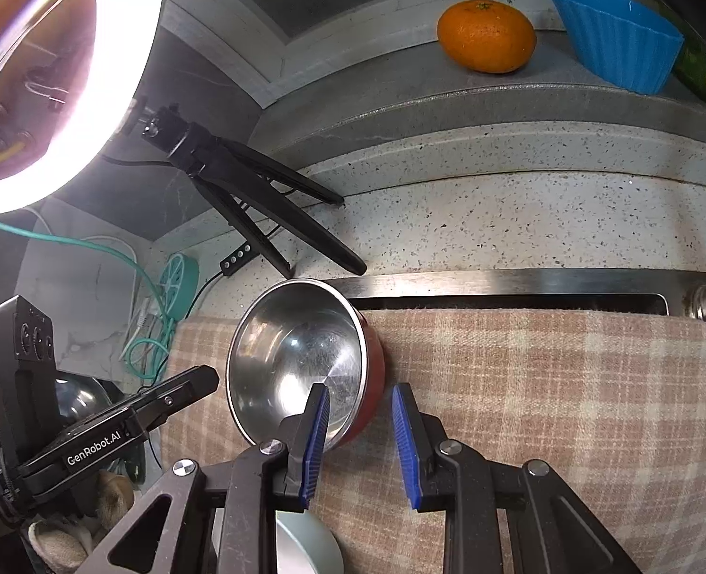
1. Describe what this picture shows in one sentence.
A robot gripper with blue-lined jaws reaches toward a metal bowl on a plaid cloth, with a small tripod, a lit ring light and an orange fruit nearby.
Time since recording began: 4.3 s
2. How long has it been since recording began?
It has been 4.3 s since recording began.
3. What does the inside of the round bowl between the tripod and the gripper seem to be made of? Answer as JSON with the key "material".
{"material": "metal"}
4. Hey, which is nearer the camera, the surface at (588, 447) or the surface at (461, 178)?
The surface at (588, 447)
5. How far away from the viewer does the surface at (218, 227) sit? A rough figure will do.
Roughly 407 millimeters
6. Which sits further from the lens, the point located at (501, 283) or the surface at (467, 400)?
The point located at (501, 283)
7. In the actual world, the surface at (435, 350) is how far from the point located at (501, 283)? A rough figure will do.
Roughly 72 millimeters
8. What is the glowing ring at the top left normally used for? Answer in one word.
Lighting
